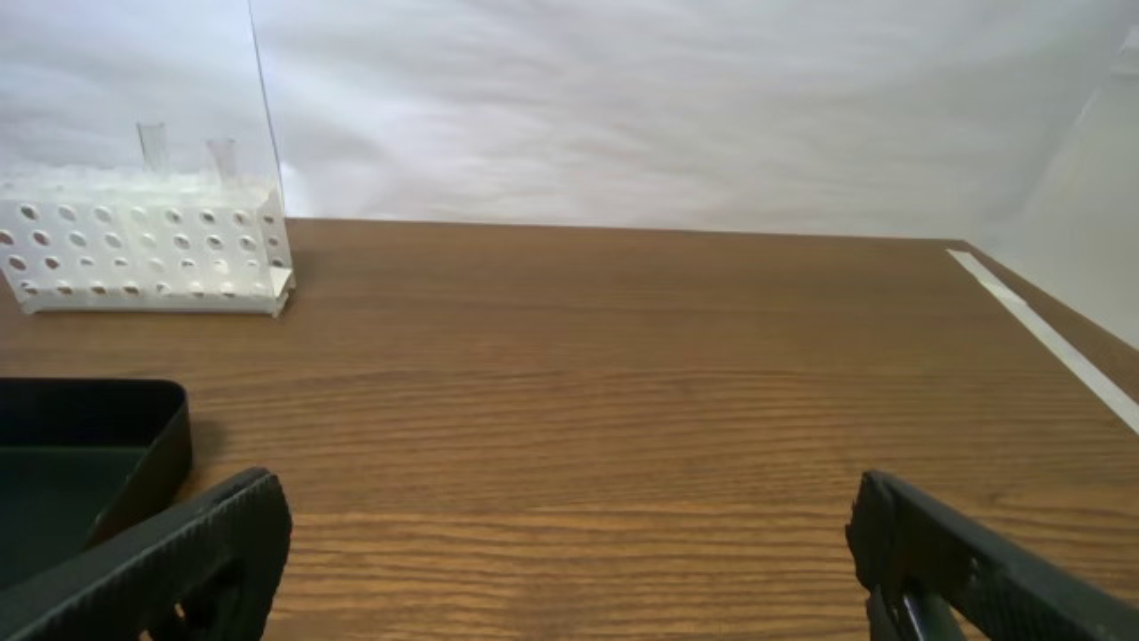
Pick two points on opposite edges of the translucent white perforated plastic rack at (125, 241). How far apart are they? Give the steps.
True span ≈ 10.0 cm
Edge pixels: (146, 311), (147, 174)
Span in the image = sqrt((147 - 146)^2 + (311 - 174)^2) = 137 px
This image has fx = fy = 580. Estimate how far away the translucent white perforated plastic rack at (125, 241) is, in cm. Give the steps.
Distance from the camera = focal length * true span / span in the image = 580 * 10.0 / 137 = 42.3 cm
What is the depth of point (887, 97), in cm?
59.4
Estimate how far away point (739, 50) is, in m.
0.553
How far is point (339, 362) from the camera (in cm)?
40.1
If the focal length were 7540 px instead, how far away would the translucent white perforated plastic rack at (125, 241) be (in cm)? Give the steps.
Distance from the camera = focal length * true span / span in the image = 7540 * 10.0 / 137 = 550.4 cm
